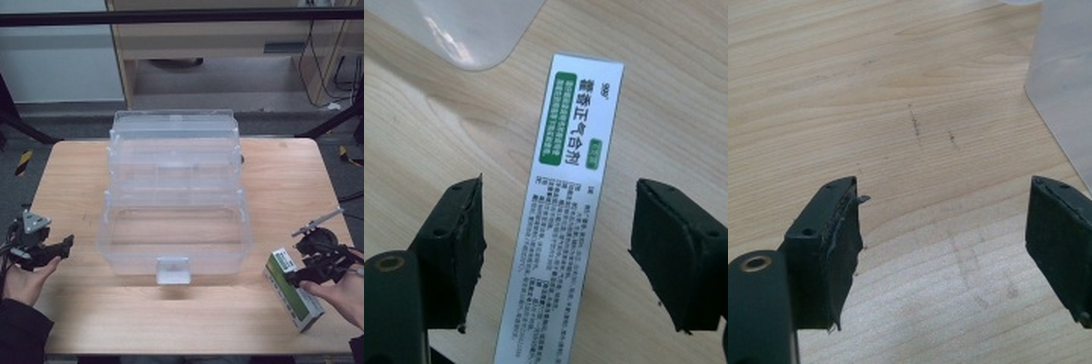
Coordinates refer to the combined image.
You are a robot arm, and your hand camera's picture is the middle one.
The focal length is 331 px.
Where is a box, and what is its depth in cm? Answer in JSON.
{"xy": [573, 205], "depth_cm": 12.3}
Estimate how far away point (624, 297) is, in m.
0.211
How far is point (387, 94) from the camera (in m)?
0.223
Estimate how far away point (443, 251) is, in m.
0.071
